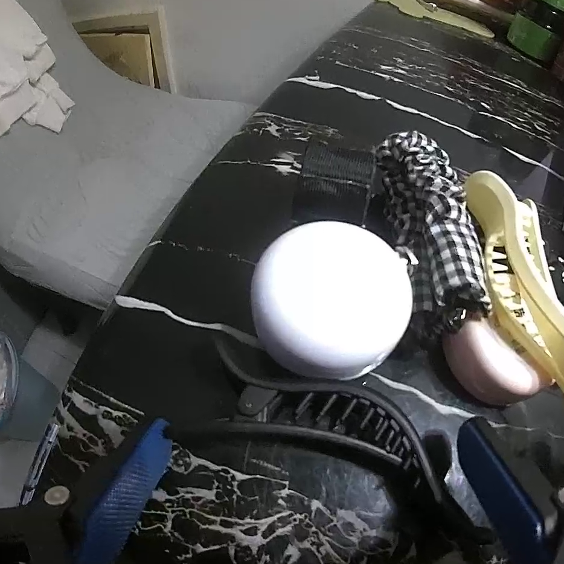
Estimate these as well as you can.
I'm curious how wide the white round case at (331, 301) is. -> 0.048m
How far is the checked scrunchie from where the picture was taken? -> 0.128m
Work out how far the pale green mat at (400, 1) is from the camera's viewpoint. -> 0.354m
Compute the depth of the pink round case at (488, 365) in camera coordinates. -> 0.114m
